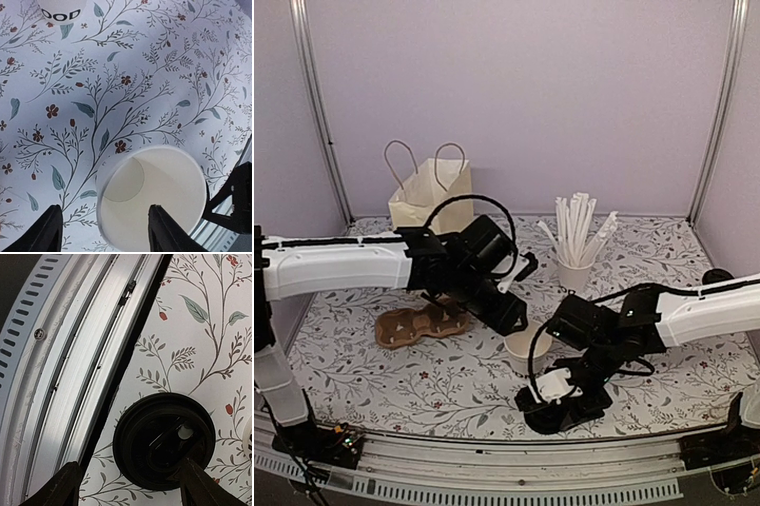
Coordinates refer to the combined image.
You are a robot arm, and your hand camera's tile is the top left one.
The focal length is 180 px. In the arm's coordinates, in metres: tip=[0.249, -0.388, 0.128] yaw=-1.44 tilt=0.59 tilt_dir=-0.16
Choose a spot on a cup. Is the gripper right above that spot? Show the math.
Cup: at (159, 195)
Going straight down, the gripper lands at: (87, 177)
Error right in the picture ≈ 0.073 m
Error up in the picture ≈ -0.015 m
Picture right, in the arm's axes = (cos(yaw), sin(yaw)) = (cos(-1.44), sin(-1.44)) = (0.130, -0.991)
Picture up, in the arm's axes = (-sin(yaw), cos(yaw)) = (0.991, 0.130)
Move = error right × picture right + error up × picture up = 0.073 × (0.130, -0.991) + (-0.015) × (0.991, 0.130) = (-0.005, -0.074) m
Goal = tip + move = (0.249, -0.388) + (-0.005, -0.074) = (0.244, -0.462) m
Distance to move = √((-0.005)² + (-0.074)²) = 0.074 m
Lined up (within 0.02 m)? 0.074 ≥ 0.02, so no
